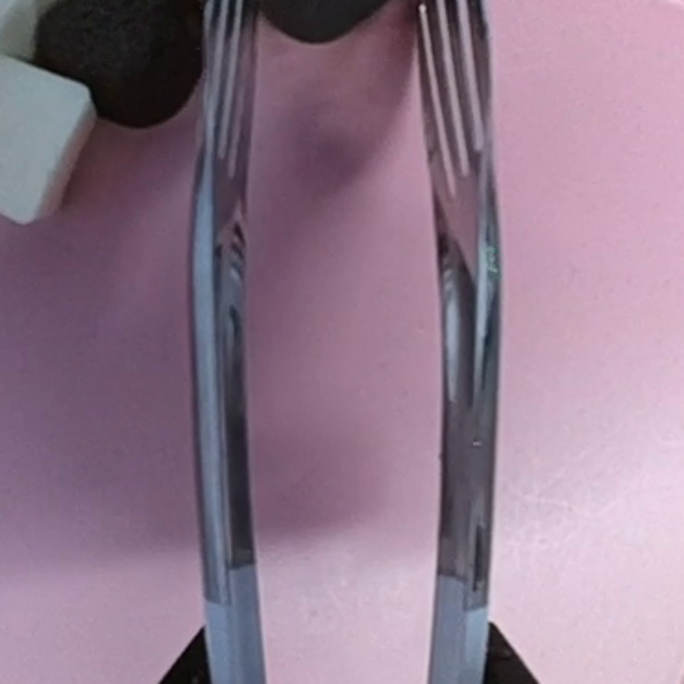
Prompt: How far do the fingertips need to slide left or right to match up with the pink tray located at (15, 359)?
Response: left by 71 millimetres

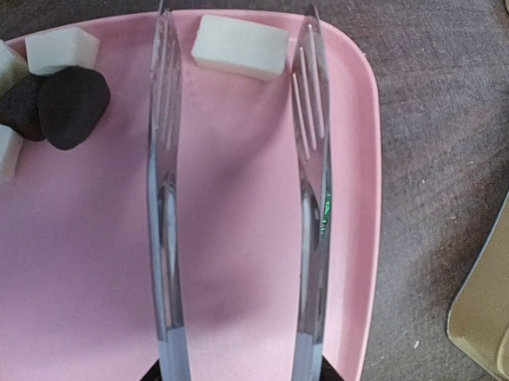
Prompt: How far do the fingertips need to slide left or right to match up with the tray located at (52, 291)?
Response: left by 93 millimetres

